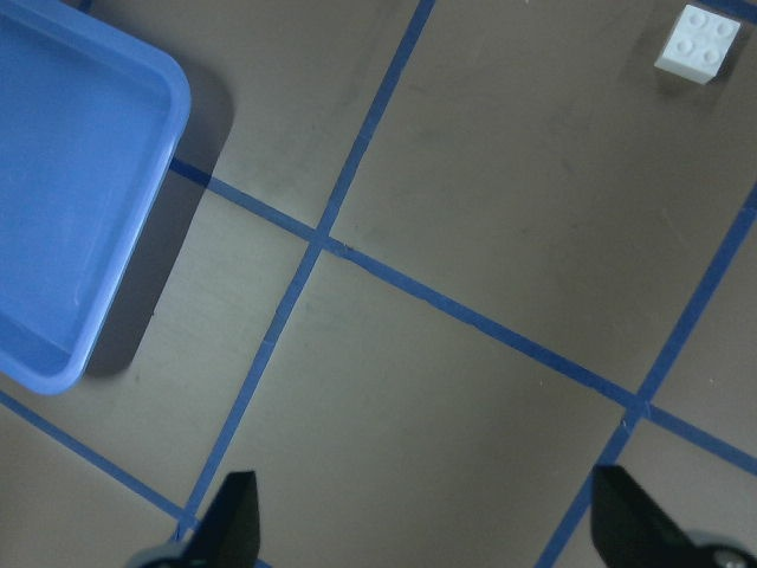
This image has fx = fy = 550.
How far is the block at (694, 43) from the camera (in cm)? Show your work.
Physical size ≈ 3.2 cm
Edge pixels: (672, 32), (724, 58)
Apparent size = √((724 - 672)² + (58 - 32)²) = 58 px
Distance from the camera = focal length · physical size / apparent size = 550 · 3.2 / 58 = 30.3 cm
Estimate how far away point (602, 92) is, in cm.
34.5
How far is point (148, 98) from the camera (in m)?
0.410
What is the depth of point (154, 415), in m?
0.427
